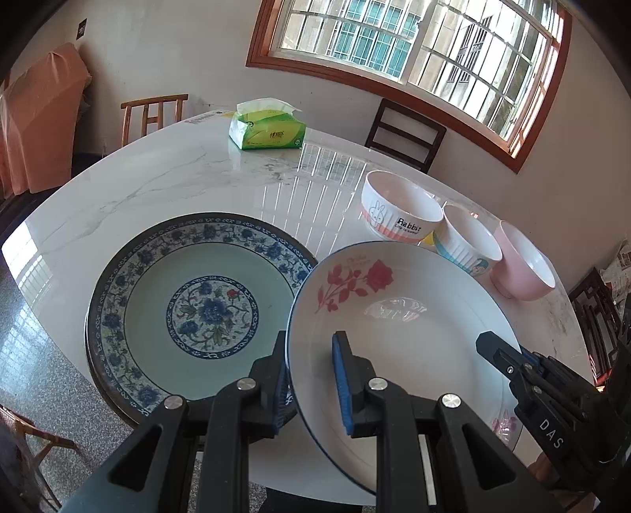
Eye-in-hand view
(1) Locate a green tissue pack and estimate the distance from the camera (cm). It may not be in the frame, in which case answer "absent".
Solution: (x=268, y=126), 38.2 centimeters
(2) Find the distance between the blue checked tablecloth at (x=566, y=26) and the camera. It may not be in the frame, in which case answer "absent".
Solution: absent
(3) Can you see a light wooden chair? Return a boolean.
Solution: true
